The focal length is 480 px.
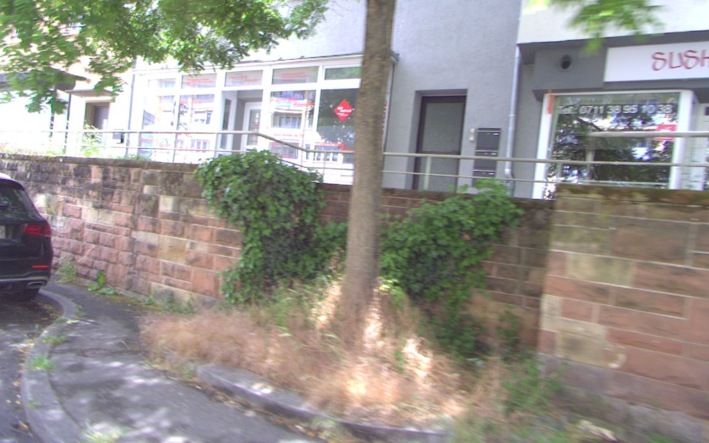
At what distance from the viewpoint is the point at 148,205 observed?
21.1ft

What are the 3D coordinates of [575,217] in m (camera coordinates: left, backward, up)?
(-1.79, -4.02, 0.02)

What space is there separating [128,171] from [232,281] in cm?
252

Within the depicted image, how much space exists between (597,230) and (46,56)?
13.5ft

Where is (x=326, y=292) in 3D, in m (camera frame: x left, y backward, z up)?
(0.31, -5.12, -0.73)

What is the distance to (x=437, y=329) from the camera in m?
5.09

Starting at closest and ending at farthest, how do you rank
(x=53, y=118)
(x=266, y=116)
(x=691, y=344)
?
1. (x=53, y=118)
2. (x=691, y=344)
3. (x=266, y=116)

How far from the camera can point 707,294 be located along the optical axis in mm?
3592

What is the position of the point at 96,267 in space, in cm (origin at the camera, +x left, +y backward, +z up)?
(383, -694, -65)

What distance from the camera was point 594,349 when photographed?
387cm

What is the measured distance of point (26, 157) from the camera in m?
7.98

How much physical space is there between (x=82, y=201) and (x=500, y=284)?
6.18 metres

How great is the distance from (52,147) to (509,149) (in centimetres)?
794

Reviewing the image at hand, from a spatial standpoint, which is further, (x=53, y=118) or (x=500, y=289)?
(x=500, y=289)

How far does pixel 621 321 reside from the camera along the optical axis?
3.79 m

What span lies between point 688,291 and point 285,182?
420 cm

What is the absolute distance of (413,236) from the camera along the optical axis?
218 inches

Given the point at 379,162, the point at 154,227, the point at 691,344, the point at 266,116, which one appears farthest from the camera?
the point at 266,116

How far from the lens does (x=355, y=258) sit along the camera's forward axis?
4.66 m

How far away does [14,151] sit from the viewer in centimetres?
851

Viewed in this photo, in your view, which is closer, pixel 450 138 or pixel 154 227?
pixel 154 227

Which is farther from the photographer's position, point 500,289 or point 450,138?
point 450,138

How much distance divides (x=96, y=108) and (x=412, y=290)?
12.6 meters
